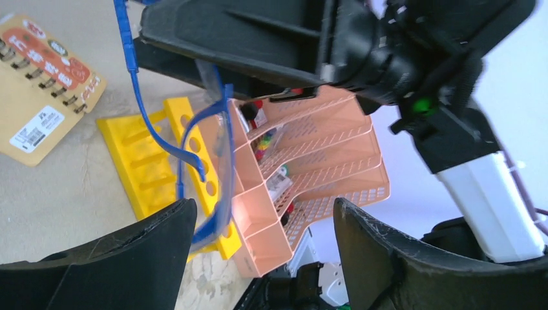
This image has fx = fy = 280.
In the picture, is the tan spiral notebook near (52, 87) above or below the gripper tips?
Above
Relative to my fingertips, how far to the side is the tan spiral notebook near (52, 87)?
Left 231 millimeters
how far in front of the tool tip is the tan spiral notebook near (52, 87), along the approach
169 millimeters
